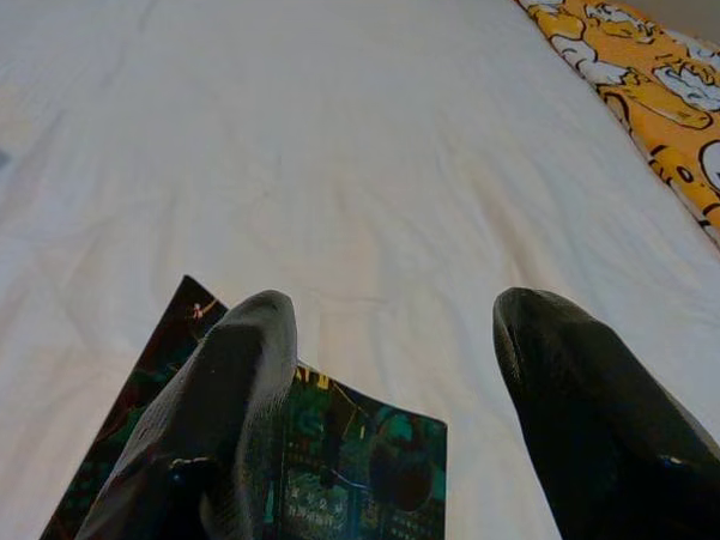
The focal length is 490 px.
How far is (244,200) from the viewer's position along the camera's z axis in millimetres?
331

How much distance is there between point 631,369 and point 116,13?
1.854 ft

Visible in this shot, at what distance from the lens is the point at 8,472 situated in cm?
18.0

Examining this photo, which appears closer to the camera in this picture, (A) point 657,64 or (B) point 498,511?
(B) point 498,511

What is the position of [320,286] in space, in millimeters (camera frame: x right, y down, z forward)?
(-24, 10, 295)

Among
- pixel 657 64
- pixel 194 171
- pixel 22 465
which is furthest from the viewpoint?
pixel 657 64

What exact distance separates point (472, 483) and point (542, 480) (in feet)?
0.54

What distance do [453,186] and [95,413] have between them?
1.042 feet

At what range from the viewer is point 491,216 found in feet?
1.32

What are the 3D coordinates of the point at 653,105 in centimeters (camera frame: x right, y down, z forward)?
(41.6, -23.3, 68.9)

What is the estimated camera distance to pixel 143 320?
0.788ft

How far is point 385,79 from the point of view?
538 millimetres

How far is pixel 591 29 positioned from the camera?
2.884 ft

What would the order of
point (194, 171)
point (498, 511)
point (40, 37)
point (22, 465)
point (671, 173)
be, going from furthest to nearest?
point (671, 173)
point (40, 37)
point (194, 171)
point (498, 511)
point (22, 465)

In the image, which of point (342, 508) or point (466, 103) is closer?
point (342, 508)

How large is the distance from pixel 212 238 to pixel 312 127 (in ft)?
0.57

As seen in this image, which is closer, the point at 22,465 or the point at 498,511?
the point at 22,465

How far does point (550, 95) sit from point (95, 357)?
0.62 metres

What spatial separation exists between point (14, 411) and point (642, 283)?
418 millimetres

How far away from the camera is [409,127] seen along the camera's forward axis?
0.47 meters

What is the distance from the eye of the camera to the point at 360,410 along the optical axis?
237 mm

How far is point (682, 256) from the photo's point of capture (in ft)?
1.43

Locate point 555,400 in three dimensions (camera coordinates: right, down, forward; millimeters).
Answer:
(31, 21, 77)
